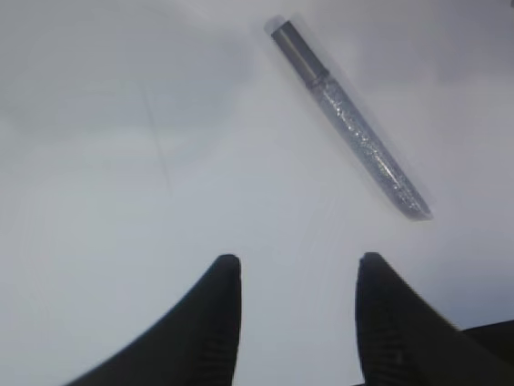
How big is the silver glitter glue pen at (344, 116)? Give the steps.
Real size ≈ 12.7 cm
Edge pixels: (279, 27), (420, 219)
Size in pixels = sqrt((420 - 279)^2 + (219 - 27)^2) = 238 px
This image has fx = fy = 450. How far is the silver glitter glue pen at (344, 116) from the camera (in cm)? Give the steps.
Distance from the camera = focal length * real size / size in pixels = 450 * 12.7 / 238 = 24.0 cm
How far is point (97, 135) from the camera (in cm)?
22.7
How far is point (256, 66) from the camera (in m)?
0.227
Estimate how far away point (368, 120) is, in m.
0.239
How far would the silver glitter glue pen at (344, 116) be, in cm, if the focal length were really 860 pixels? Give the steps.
Distance from the camera = focal length * real size / size in pixels = 860 * 12.7 / 238 = 45.9 cm
